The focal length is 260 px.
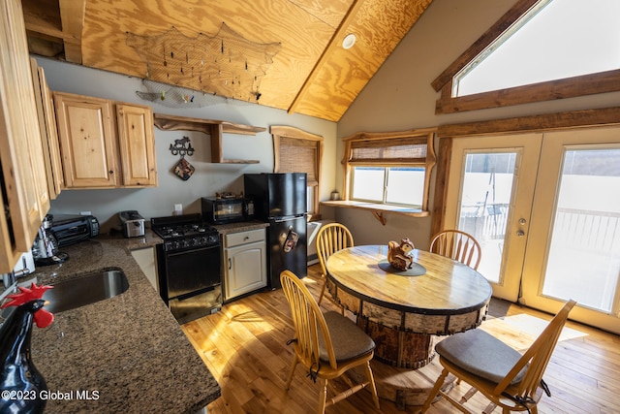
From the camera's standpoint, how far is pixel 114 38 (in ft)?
6.98

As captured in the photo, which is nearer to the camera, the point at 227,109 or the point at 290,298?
the point at 290,298

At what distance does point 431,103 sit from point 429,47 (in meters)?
0.68

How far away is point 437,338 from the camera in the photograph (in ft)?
7.36

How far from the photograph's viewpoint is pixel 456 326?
4.74 ft

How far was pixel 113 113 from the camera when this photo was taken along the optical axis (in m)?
2.17

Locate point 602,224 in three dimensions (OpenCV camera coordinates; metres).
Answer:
(2.68, 0.16, 2.35)

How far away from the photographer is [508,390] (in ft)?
4.13

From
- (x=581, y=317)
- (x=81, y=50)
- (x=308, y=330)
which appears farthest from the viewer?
(x=581, y=317)

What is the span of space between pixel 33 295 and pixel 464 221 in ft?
11.8

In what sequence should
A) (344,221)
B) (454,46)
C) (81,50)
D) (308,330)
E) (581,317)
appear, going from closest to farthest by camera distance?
(308,330) < (81,50) < (581,317) < (454,46) < (344,221)

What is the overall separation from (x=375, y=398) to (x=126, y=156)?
8.89ft

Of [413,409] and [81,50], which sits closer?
[413,409]

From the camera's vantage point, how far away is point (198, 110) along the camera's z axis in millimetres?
2928

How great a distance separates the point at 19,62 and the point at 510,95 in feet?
11.8

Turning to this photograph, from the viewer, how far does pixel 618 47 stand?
7.06ft

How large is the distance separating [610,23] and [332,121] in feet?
10.1

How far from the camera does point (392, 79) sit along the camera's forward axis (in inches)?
141

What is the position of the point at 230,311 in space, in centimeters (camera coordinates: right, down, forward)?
(-87, 114, 279)

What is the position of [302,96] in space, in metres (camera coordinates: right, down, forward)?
(-0.10, -1.52, 3.51)

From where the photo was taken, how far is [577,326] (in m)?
2.50

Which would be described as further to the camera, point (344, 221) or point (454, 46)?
point (344, 221)

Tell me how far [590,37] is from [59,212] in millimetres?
4976
